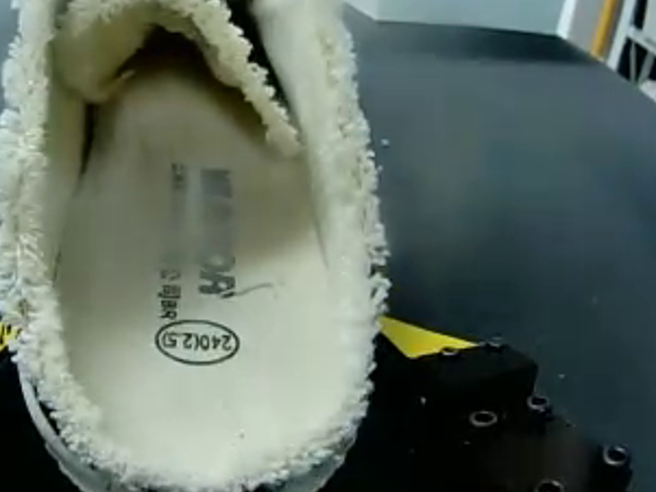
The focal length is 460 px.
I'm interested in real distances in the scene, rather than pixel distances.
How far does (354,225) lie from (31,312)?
6.4 centimetres

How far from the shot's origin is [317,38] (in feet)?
0.347

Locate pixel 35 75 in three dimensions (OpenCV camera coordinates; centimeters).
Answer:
(-5.6, -3.3, 7.2)

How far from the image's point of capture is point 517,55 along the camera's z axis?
37.3 centimetres

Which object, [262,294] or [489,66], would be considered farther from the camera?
[489,66]

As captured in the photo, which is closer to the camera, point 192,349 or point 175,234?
point 192,349

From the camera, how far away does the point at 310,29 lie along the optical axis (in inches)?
4.22

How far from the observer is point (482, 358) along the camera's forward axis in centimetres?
8.6

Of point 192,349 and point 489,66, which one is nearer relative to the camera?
point 192,349

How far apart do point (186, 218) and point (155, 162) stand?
21mm

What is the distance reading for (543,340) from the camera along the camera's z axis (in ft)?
0.478

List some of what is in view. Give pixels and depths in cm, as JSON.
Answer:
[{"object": "tongue", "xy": [151, 9], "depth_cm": 9.6}]

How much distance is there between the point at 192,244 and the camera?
0.110 meters

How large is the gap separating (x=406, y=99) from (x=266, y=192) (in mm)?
164

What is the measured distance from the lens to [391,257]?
0.531ft

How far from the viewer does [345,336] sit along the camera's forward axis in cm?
8.7

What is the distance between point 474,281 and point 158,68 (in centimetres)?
13.1

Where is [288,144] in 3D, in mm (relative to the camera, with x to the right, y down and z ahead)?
(-11, -28, 126)
